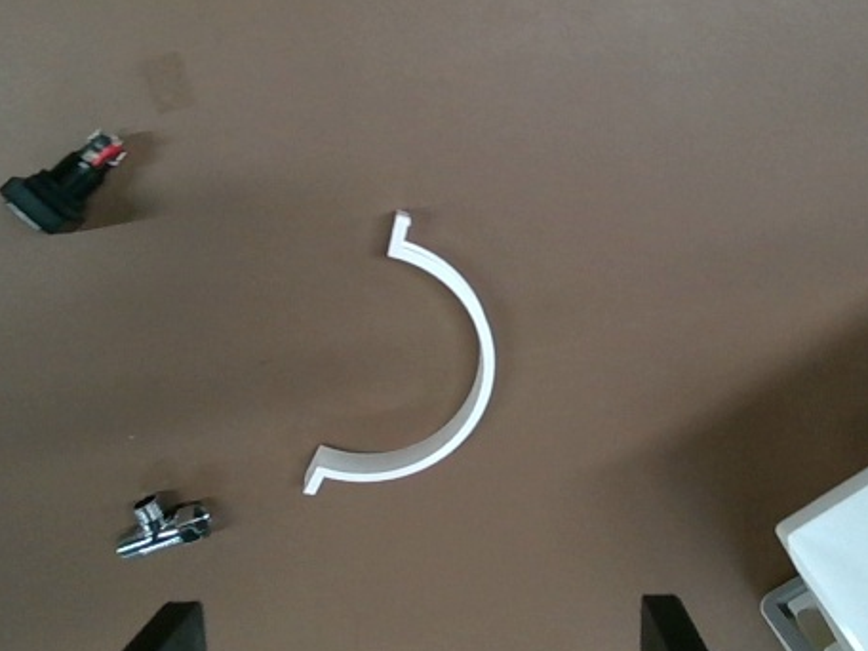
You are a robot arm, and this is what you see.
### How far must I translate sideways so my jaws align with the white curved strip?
Left 8.6 centimetres.

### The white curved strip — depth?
48.9 centimetres.

